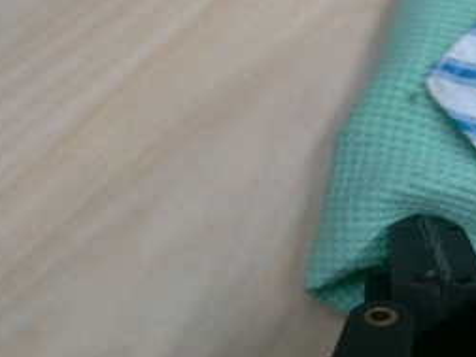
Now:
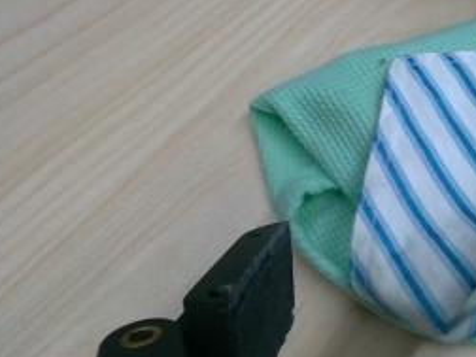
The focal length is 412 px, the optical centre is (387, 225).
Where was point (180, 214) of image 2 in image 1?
[154, 164]
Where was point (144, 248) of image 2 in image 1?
[108, 208]
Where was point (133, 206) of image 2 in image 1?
[93, 153]
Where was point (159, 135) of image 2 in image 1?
[127, 60]
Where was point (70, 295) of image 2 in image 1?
[12, 268]
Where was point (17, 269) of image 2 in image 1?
out of view
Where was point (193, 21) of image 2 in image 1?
out of view
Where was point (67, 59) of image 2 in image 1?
out of view
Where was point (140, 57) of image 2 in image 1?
out of view
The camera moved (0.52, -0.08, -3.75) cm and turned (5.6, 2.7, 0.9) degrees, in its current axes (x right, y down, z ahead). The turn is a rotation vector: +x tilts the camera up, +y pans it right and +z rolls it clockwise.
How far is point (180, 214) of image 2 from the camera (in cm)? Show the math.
Same point in image 1: (154, 164)
Lens distortion: small
Corrected for the turn = (154, 164) rotated by (-5.6, -2.7, -0.9) degrees = (129, 207)
Parallax in x = 129 − 180 = -51 px
Pixels from centre = 129 − 387 = -258 px
Depth = (focal length × move right − pixels from centre × move ahead) / parallax = (412 × 0.52 − (-258) × (-3.75)) / (-51) = (214.24 − 967.5) / (-51) = -753.26 / (-51) = 14.8 cm
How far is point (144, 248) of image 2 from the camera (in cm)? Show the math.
Same point in image 1: (108, 208)
Lens distortion: small
Corrected for the turn = (108, 208) rotated by (-5.6, -2.7, -0.9) degrees = (78, 253)
Parallax in x = 78 − 144 = -66 px
Pixels from centre = 78 − 387 = -309 px
Depth = (focal length × move right − pixels from centre × move ahead) / parallax = (412 × 0.52 − (-309) × (-3.75)) / (-66) = (214.24 − 1158.75) / (-66) = -944.51 / (-66) = 14.3 cm
